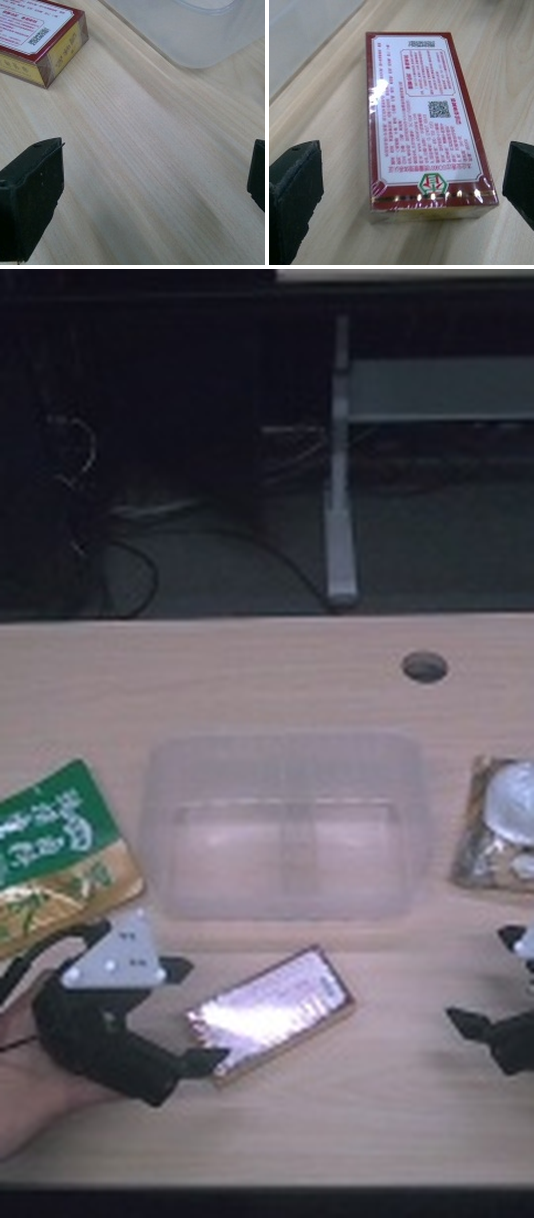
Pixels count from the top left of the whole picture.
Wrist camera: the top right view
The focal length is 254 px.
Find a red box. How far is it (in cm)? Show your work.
Pixel: (424, 119)
Edges: (368, 125), (476, 123)
Size in the image = √((476 - 368)² + (125 - 123)²) = 108 px
True size ≈ 5.8 cm
Depth = focal length · true size / size in the image = 254 · 5.8 / 108 = 13.6 cm
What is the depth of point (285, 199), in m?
0.068
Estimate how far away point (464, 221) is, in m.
0.136
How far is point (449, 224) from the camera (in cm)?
13.5
